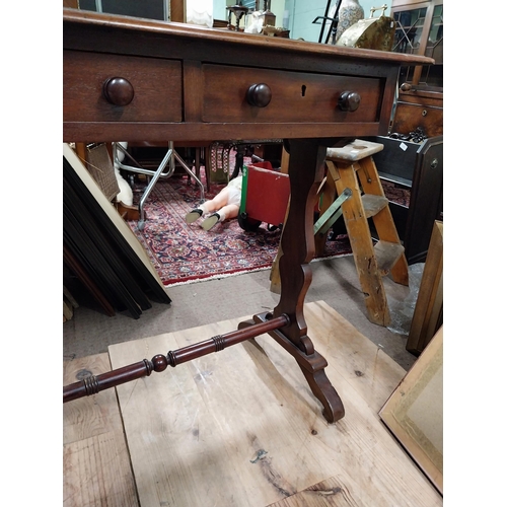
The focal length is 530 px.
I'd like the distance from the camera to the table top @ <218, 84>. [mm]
About 1092 millimetres.

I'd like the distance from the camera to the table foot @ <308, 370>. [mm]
About 1475 millimetres.

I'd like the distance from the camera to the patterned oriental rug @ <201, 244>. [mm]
About 2488 millimetres.

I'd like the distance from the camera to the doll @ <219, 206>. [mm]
About 2842 millimetres.

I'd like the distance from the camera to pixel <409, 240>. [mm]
About 2294 millimetres.

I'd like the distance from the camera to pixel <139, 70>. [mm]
About 1032 millimetres.

